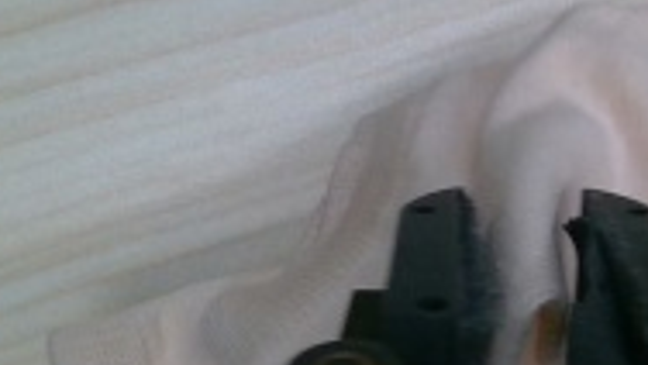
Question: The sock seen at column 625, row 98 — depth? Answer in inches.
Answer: Depth: 5.8 in.

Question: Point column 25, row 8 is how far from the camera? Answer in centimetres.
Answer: Maybe 18.6 cm.

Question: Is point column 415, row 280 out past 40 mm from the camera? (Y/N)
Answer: Y

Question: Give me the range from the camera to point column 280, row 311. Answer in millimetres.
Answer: About 144 mm from the camera.

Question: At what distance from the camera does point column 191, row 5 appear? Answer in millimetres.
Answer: It's roughly 183 mm from the lens.

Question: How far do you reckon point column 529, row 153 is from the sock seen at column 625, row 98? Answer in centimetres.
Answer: ~3.8 cm

